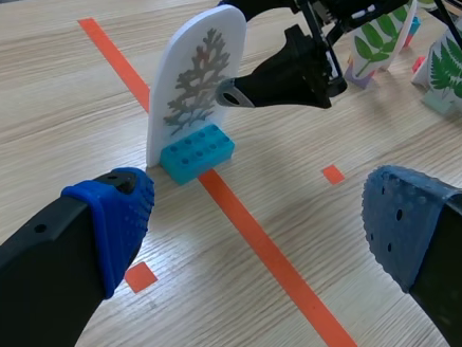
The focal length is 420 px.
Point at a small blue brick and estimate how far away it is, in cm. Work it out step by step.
Pixel: (187, 158)
Edges: (166, 170), (228, 138)
Size in the image = sqrt((228 - 166)^2 + (170 - 138)^2) = 70 px
Physical size: about 6.7 cm
Distance from the camera = focal length * physical size / size in the image = 420 * 6.7 / 70 = 40.2 cm
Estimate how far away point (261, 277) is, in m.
0.337
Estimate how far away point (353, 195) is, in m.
0.412
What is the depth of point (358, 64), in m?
0.510
